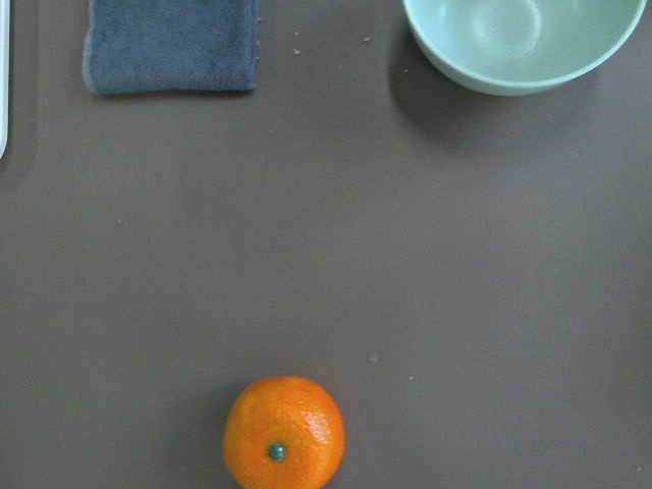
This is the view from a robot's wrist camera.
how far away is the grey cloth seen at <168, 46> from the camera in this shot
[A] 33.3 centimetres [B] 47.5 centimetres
A
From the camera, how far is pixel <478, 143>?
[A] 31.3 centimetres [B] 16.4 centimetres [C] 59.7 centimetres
A
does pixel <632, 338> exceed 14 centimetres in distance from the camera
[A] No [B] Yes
B
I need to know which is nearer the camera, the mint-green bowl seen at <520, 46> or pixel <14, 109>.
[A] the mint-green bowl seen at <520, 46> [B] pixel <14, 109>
A
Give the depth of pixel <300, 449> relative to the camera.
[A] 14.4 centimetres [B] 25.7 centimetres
B
